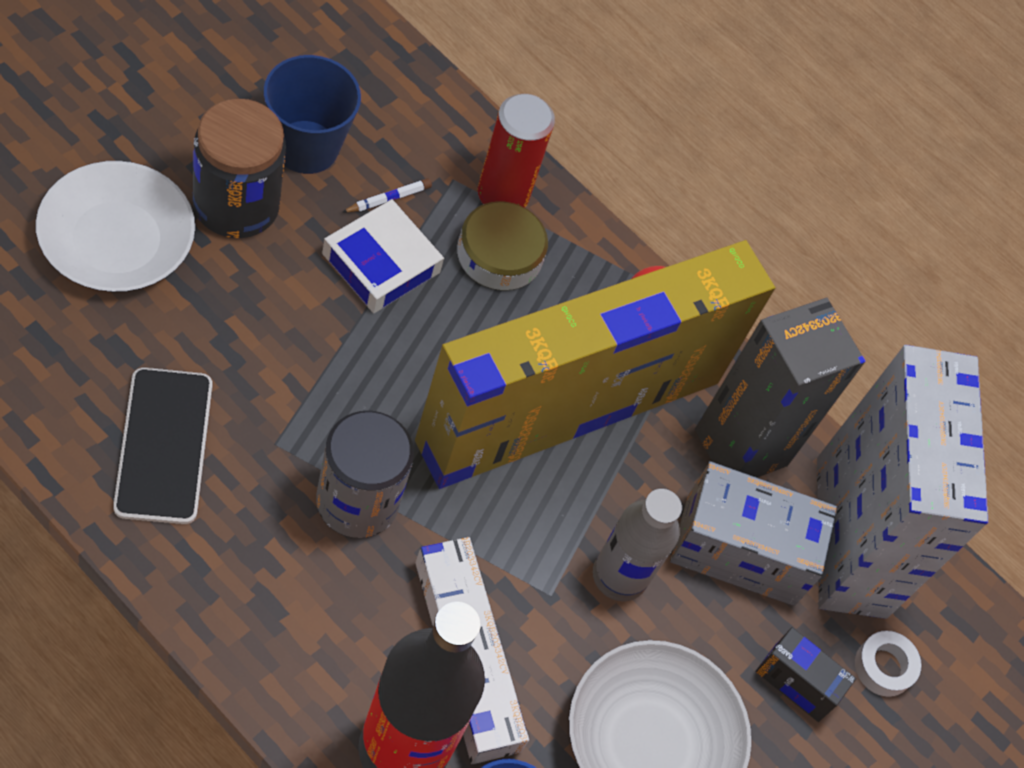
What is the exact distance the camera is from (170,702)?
80.99 inches

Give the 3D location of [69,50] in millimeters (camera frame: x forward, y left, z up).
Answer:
(1682, 440, 332)

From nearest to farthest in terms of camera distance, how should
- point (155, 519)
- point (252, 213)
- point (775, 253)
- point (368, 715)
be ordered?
point (368, 715), point (155, 519), point (252, 213), point (775, 253)

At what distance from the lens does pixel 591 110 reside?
2.61m

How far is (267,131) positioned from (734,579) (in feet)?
1.92

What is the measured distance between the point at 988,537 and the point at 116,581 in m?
1.38

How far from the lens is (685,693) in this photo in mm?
1466

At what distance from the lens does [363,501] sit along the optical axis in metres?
1.42

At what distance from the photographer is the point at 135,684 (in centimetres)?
206.0

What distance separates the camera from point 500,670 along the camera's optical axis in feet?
4.65

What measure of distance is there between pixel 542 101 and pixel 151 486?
50.6cm

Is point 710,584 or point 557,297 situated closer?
point 710,584

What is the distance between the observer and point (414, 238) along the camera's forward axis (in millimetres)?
1615

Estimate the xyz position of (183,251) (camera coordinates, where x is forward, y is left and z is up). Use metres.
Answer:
(1.569, 0.305, 0.123)

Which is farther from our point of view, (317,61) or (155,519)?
(317,61)

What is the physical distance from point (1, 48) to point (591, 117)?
112.4 centimetres

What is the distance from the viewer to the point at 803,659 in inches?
57.38
